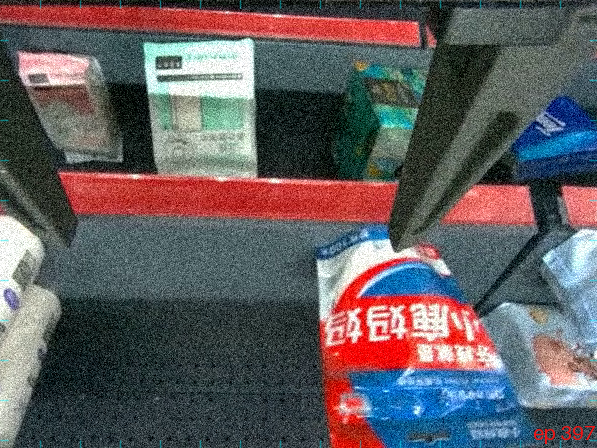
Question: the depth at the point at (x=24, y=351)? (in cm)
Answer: 38.3 cm

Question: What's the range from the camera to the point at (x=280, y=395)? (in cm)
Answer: 55.5 cm

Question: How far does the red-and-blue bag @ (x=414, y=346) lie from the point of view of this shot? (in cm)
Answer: 32.8 cm

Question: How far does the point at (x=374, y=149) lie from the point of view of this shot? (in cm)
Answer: 57.4 cm

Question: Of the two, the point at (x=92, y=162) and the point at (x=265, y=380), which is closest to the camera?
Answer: the point at (x=265, y=380)

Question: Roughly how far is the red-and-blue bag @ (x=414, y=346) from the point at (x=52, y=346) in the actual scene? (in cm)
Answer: 47.0 cm

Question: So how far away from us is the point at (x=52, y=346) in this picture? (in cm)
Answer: 52.9 cm

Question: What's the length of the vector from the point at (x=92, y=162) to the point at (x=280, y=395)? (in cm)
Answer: 53.9 cm

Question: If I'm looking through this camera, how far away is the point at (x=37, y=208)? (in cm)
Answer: 10.7 cm

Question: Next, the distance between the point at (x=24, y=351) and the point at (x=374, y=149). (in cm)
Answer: 47.6 cm

